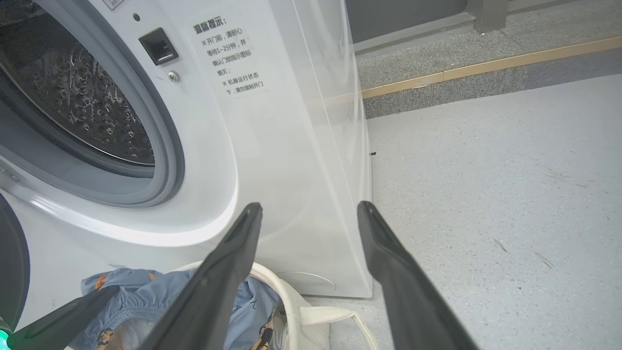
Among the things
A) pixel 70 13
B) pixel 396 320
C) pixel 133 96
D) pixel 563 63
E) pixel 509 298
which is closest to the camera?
pixel 396 320

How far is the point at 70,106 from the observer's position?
399 mm

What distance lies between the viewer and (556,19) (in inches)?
29.57

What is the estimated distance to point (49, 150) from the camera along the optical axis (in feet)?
1.168

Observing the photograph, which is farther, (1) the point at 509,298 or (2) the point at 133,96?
(1) the point at 509,298

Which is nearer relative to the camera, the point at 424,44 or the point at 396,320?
the point at 396,320

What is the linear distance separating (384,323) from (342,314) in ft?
0.590

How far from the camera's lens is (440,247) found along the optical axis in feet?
1.591

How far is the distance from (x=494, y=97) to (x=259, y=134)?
0.883 m

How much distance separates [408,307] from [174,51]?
0.215 m

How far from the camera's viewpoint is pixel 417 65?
795 mm

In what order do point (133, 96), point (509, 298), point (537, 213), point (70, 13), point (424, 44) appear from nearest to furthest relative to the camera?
point (70, 13), point (133, 96), point (509, 298), point (537, 213), point (424, 44)

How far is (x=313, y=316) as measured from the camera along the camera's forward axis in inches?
11.46

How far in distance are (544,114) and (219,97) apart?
86.8 centimetres

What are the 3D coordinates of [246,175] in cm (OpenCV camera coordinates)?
(-6.2, 0.1, 23.9)

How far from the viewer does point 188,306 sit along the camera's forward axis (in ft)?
0.199

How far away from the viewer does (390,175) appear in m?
0.662

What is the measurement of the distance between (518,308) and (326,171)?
1.386 feet

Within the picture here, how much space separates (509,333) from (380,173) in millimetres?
423

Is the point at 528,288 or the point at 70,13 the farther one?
the point at 528,288

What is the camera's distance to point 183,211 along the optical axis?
0.358m

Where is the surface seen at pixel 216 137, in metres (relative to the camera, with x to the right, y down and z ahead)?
(-0.089, -0.037, 0.234)

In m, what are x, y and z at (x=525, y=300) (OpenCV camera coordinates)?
(0.358, 0.207, 0.377)
